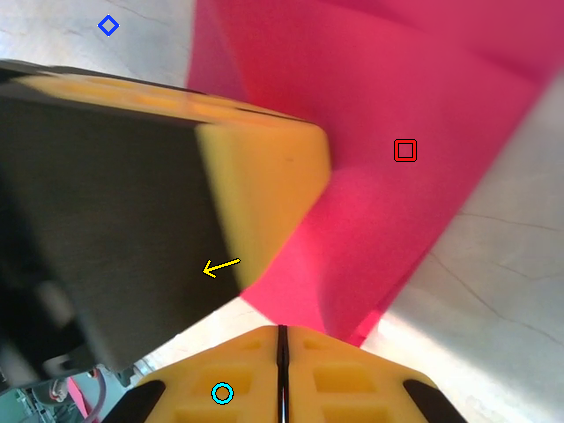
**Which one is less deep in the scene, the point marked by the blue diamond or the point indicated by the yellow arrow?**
Pretty sure it's the point indicated by the yellow arrow.

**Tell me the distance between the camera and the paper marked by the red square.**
78 millimetres or so.

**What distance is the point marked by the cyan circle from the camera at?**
The camera is 70 millimetres from the point marked by the cyan circle.

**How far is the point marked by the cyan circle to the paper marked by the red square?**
I get 66 millimetres.

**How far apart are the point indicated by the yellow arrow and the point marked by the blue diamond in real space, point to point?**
About 128 millimetres.

